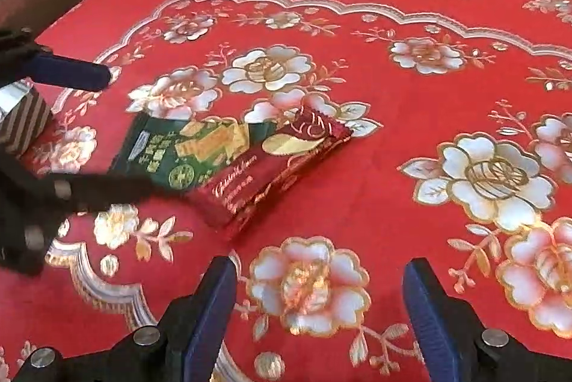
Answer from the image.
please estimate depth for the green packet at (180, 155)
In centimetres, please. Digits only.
18.8
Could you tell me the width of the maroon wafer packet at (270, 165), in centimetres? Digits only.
2.8
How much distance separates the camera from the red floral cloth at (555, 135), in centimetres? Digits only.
17.7
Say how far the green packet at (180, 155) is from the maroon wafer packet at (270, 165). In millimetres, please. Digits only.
55
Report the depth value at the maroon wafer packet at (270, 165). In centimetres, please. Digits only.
17.1
